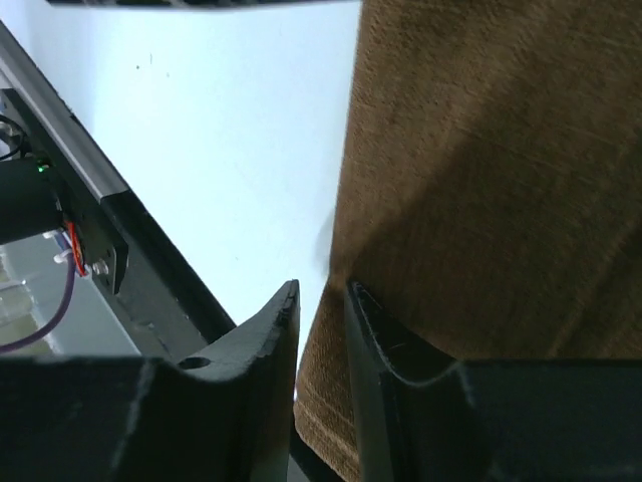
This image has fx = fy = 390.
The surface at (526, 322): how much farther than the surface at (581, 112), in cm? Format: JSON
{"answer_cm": 2.4}

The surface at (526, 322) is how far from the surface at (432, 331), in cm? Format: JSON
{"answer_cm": 3.0}

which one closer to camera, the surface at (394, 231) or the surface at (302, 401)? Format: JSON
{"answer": "surface at (394, 231)"}

